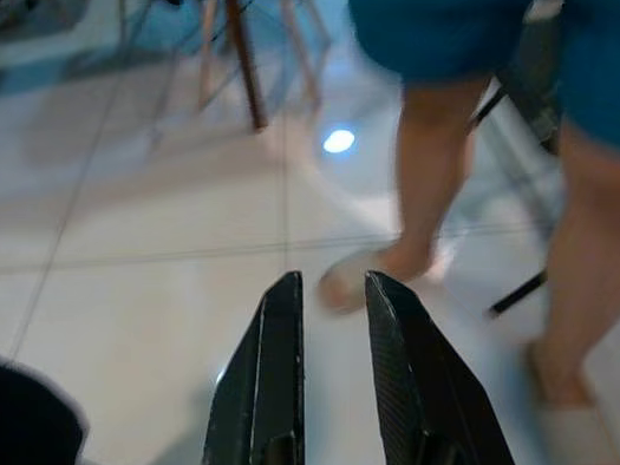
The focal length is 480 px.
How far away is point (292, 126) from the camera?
130.7cm

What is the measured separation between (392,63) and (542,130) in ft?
0.945

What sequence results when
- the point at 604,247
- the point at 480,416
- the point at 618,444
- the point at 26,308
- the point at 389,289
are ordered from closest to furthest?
the point at 480,416 → the point at 389,289 → the point at 604,247 → the point at 618,444 → the point at 26,308

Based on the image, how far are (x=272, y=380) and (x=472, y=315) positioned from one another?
902 mm

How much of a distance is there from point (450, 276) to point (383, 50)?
1.839ft

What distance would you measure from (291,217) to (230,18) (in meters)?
0.456

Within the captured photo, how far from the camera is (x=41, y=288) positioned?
1.052 m

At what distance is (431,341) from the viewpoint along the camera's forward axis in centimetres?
8.3

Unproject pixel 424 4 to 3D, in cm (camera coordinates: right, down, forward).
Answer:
(10.5, -21.0, 44.9)

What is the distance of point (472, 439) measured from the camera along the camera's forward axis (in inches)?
2.65

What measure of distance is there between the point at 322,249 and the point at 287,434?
0.966 m

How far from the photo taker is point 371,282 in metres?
0.131

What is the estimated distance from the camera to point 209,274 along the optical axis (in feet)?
3.366

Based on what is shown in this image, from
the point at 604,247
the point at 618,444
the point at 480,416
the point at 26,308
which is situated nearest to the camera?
the point at 480,416

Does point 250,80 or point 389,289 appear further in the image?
point 250,80

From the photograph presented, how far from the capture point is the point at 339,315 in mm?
926

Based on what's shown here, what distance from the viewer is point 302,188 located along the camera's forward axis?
115.2 cm

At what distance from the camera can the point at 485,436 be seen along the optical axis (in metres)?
0.068

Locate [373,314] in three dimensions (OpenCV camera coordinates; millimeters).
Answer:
(14, 18, 105)

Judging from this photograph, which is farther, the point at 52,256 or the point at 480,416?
the point at 52,256

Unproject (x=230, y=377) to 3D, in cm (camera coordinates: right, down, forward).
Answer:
(-1.3, 2.3, 7.7)

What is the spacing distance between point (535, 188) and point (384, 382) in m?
1.110
